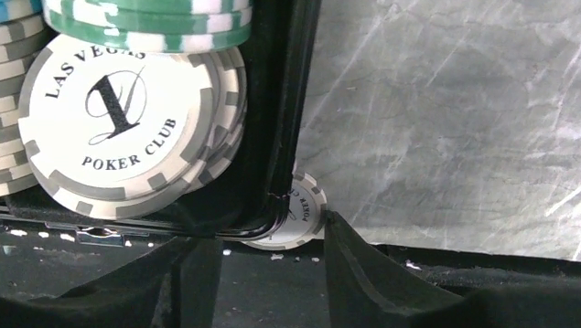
What distance is the spot at pixel (x=87, y=193) from the camera at? (in cm) Number only.

7.9

What is the depth value of the spot at pixel (x=177, y=312)? (in cm) Number only.

9.2

quick q: the spot at pixel (x=505, y=13) under 8.1 centimeters from the cam?

no

I need to know: is the spot at pixel (x=13, y=27) over 3.6 centimeters from the camera?

yes

How far is the spot at pixel (x=505, y=80) from me, looking through this camera? (in cm) Number only.

12.0

What's the distance to the spot at pixel (x=281, y=277) from the camera position? (in cm) Number only.

17.0

the camera and the spot at pixel (x=406, y=62) less than 9 centimeters apart?

no

